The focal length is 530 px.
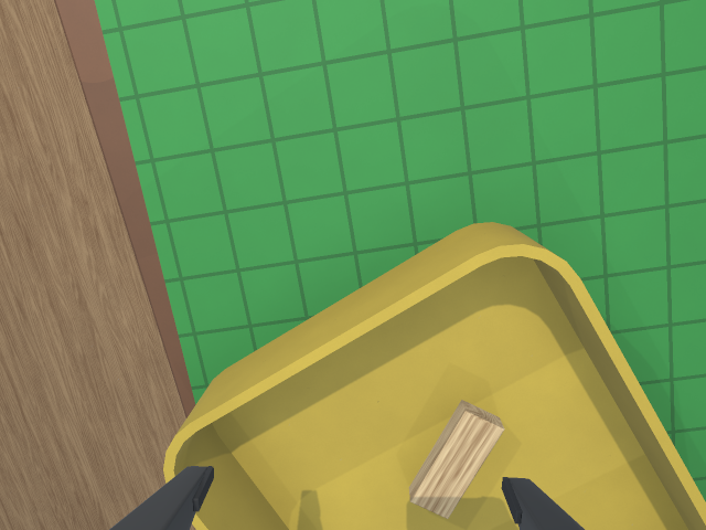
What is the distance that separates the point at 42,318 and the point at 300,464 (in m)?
0.975

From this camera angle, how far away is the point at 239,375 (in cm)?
28.0

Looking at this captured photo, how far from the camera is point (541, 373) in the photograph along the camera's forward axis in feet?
0.997

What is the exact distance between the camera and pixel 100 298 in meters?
1.072

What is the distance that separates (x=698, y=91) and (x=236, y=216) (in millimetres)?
249

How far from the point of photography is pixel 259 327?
308 millimetres

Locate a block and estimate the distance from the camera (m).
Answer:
(456,458), 0.302 m

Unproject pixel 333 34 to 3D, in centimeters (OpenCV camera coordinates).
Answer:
(-1.0, -11.7, 26.9)

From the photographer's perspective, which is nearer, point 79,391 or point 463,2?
point 463,2

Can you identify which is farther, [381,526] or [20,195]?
[20,195]

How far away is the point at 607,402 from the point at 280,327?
194 millimetres

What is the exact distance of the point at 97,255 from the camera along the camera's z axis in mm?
1051

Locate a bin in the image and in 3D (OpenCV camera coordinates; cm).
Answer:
[410,389], at (3.4, 7.3, 31.0)

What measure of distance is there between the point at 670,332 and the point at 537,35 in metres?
0.179

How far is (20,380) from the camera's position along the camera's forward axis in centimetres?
112.3

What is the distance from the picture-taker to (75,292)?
1.071 m

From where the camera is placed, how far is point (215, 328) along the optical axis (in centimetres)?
30.9

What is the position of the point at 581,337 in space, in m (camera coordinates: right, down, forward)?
(0.123, 0.039, 0.284)

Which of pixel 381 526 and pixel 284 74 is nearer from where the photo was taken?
pixel 284 74
